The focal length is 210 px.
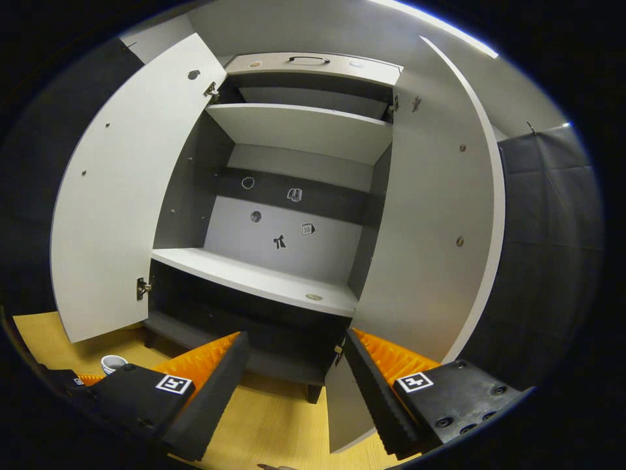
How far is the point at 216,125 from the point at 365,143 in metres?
0.432

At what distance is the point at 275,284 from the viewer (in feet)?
1.435

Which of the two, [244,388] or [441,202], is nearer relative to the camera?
[441,202]

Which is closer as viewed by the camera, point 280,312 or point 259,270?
point 259,270

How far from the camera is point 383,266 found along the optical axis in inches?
12.22

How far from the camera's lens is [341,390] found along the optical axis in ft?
0.896

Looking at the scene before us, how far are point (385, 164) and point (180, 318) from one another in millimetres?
729

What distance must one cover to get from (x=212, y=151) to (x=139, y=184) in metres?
0.292

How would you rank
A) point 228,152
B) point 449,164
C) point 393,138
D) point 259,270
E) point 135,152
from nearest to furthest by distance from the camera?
point 449,164 < point 135,152 < point 393,138 < point 259,270 < point 228,152

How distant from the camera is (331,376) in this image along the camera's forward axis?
14.10 inches

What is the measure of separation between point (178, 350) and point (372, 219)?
2.365 ft

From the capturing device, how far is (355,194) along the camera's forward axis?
0.606m

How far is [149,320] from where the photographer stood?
37.8 cm

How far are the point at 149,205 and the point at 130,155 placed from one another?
13.7 centimetres

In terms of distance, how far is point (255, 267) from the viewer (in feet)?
1.832

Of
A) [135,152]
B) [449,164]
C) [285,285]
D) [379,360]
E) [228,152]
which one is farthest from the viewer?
[228,152]

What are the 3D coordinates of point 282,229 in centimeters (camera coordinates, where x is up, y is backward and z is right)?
(1.9, -61.8, -9.3)

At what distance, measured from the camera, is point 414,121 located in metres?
0.261

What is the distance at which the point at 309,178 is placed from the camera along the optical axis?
615 mm

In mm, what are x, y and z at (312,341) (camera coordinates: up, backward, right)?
(-375, -570, 4)

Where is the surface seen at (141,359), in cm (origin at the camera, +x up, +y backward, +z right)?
(-39.3, -32.1, -46.6)

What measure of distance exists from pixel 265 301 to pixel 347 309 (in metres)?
0.334

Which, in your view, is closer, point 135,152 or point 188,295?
point 135,152
